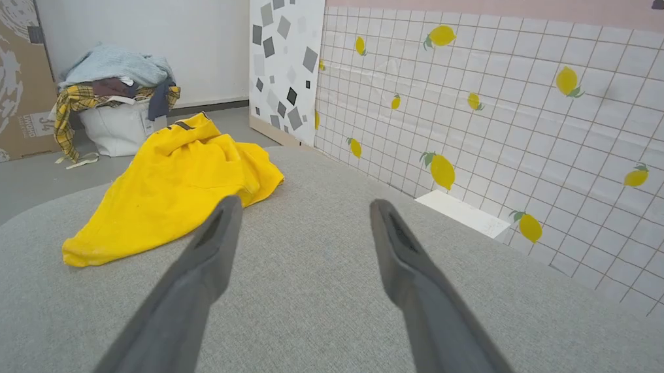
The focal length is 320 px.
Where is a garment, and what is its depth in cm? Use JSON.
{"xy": [108, 61], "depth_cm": 126.5}
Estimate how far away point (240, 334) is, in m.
0.26
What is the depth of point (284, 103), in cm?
148.1
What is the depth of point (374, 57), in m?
1.03
